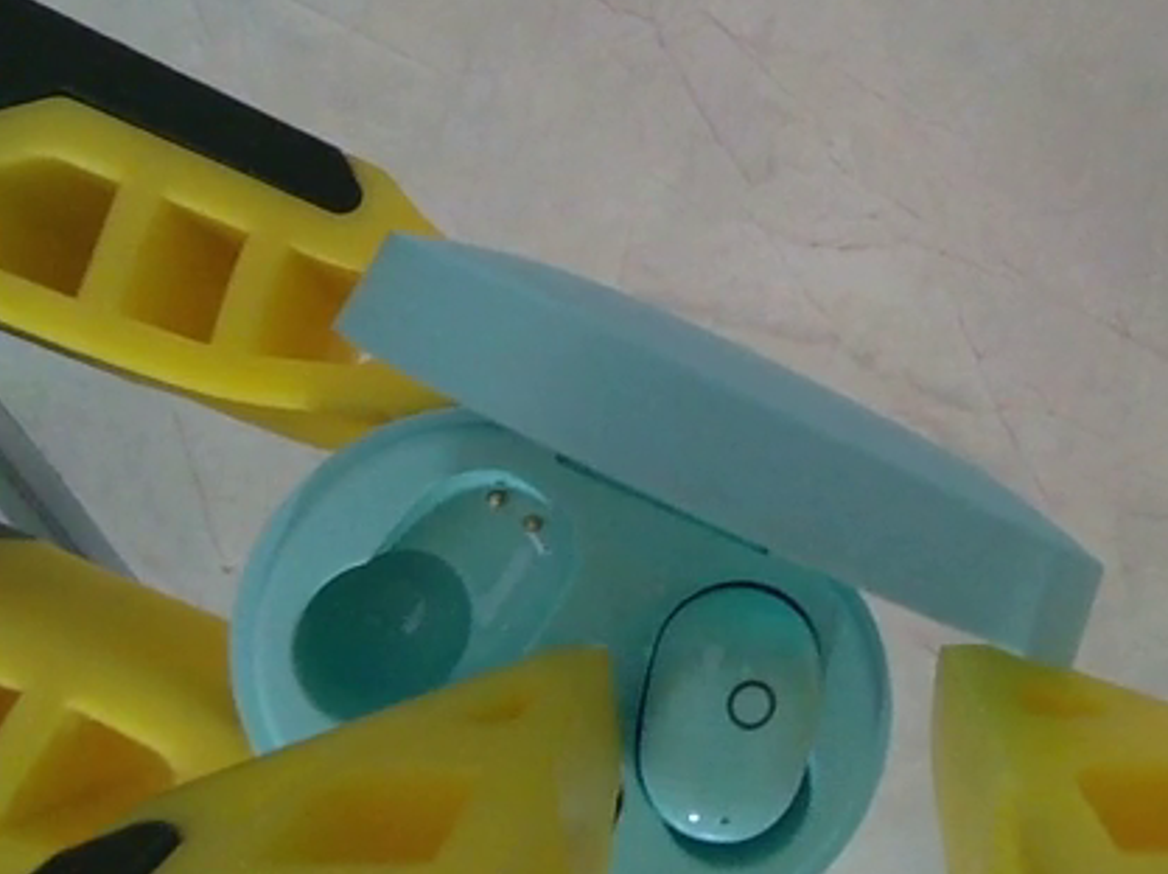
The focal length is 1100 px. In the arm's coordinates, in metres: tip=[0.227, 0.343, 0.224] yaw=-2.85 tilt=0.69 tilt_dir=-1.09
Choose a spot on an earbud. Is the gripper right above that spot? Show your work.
Earbud: at (729, 707)
Where the gripper would land: (771, 702)
Offset right in the image ≈ -0.003 m
Offset up in the image ≈ 0.000 m
Image right, in the arm's axes = (cos(yaw), sin(yaw)) = (cos(-2.85), sin(-2.85)) = (-0.958, -0.287)
Image up, in the arm's axes = (-sin(yaw), cos(yaw)) = (0.287, -0.958)
Move = offset right * image right + offset up * image up = -0.003 * (-0.958, -0.287) + 0.000 * (0.287, -0.958) = (0.003, 0.001) m
Goal = tip + move = (0.227, 0.343) + (0.003, 0.001) = (0.230, 0.344) m
Length of the move = sqrt(0.003^2 + 0.001^2) = 0.003 m
Lined up (within 0.02 m)? 0.003 < 0.02, so yes
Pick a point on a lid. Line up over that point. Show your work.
Lid: at (637, 396)
Where the gripper would land: (771, 702)
Offset right in the image ≈ -0.003 m
Offset up in the image ≈ 0.023 m
Image right, in the arm's axes = (cos(yaw), sin(yaw)) = (cos(-2.85), sin(-2.85)) = (-0.958, -0.287)
Image up, in the arm's axes = (-sin(yaw), cos(yaw)) = (0.287, -0.958)
Move = offset right * image right + offset up * image up = -0.003 * (-0.958, -0.287) + 0.023 * (0.287, -0.958) = (0.009, -0.021) m
Goal = tip + move = (0.227, 0.343) + (0.009, -0.021) = (0.236, 0.322) m
Length of the move = sqrt(0.009^2 + (-0.021)^2) = 0.023 m
Lined up to begin with (within 0.02 m)? 0.023 >= 0.02, so no
